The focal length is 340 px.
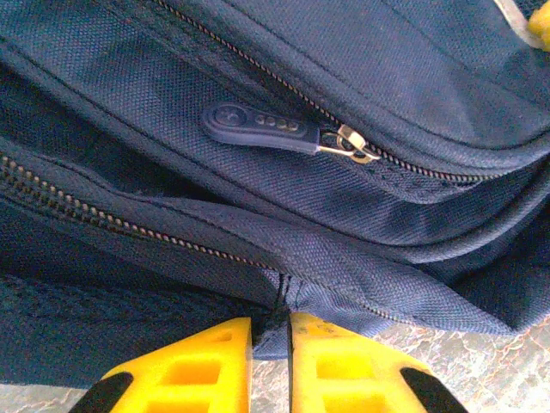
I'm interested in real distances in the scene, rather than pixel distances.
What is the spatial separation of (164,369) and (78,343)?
0.126 feet

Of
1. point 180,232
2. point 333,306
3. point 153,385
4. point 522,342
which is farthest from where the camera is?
point 522,342

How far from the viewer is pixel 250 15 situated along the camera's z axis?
0.074 m

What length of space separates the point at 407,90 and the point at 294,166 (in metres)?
0.034

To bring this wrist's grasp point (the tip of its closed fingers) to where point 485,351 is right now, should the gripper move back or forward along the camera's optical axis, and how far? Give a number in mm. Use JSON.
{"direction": "forward", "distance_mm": 54}

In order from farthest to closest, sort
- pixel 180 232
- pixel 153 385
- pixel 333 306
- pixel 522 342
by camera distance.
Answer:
pixel 522 342 → pixel 333 306 → pixel 180 232 → pixel 153 385

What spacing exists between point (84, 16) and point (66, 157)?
34mm

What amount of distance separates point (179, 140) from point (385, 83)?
0.053 meters

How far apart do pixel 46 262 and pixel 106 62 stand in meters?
0.057

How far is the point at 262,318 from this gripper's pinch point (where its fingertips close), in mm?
7

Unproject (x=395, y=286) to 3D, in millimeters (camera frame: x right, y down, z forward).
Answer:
(32, 20, 87)

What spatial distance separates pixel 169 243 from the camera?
84 millimetres

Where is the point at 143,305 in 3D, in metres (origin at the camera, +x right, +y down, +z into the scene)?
(-0.035, 0.027, 0.093)

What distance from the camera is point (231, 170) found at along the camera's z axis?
0.281 ft

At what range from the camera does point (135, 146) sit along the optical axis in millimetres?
83

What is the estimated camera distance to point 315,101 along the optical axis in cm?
8.1

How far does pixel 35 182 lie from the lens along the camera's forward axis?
76 millimetres

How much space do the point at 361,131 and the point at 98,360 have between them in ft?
0.301

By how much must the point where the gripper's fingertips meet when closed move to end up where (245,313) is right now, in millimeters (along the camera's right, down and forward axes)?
(-9, -4, 6)

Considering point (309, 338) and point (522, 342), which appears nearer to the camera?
point (309, 338)

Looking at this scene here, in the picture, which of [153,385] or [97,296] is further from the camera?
[97,296]

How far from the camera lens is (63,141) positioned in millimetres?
86

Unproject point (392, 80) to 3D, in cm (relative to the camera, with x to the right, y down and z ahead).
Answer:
(3.0, -3.2, 8.4)

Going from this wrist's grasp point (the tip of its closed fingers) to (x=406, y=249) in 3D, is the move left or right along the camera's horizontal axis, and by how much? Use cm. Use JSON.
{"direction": "right", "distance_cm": 3.6}

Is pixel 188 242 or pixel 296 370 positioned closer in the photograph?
pixel 296 370

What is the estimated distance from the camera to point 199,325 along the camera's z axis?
9.6cm

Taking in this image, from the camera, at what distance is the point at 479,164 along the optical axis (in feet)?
0.278
